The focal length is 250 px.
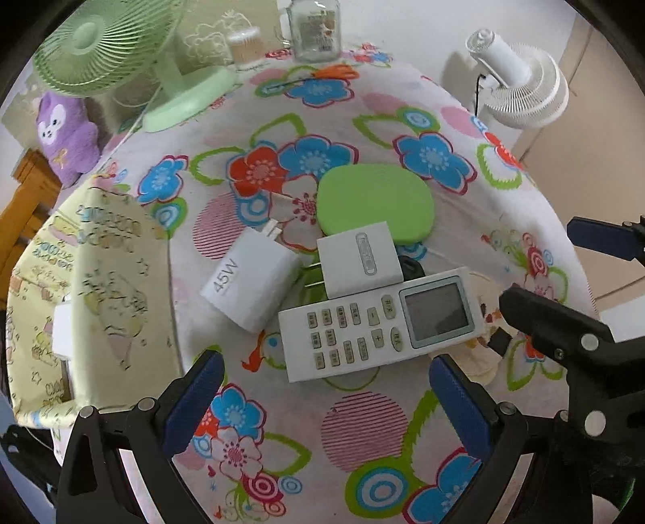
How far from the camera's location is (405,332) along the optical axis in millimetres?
129

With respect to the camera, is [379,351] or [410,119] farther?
[410,119]

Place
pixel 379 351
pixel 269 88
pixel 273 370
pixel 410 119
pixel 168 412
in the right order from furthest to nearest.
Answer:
pixel 269 88 → pixel 410 119 → pixel 273 370 → pixel 379 351 → pixel 168 412

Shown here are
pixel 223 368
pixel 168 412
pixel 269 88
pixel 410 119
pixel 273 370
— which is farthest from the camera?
pixel 269 88

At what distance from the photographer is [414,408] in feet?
0.46

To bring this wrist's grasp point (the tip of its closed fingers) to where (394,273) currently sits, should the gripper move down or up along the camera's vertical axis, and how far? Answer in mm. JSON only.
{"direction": "up", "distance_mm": 39}

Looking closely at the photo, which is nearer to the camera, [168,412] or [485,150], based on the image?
[168,412]

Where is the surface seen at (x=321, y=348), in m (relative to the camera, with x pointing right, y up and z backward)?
(-0.002, -0.038, -0.135)

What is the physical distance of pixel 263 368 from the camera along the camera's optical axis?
0.15 meters

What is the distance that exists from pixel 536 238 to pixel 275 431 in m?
0.27

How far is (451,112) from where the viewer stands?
0.730 feet

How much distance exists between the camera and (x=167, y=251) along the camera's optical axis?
181mm

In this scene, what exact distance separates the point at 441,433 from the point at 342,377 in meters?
0.08

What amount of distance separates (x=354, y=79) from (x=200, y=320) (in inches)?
13.33

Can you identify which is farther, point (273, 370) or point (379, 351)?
point (273, 370)

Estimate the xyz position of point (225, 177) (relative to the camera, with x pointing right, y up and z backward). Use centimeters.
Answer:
(-9.3, 9.7, -20.4)

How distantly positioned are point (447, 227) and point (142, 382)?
0.23 metres

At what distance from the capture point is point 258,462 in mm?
132

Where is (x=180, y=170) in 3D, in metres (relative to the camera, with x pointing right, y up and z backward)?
(-0.156, 0.120, -0.214)

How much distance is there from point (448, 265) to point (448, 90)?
73.7 cm

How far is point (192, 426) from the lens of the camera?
0.242 ft

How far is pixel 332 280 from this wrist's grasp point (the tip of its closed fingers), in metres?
0.04

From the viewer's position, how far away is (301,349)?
13.7 cm

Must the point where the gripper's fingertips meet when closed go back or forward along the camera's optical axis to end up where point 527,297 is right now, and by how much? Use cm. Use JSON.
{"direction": "back", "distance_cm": 6.0}

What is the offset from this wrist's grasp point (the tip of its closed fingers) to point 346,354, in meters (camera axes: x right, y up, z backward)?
(0.012, -0.006, -0.001)

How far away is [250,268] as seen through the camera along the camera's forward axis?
0.481 feet

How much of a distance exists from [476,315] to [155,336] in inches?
7.88
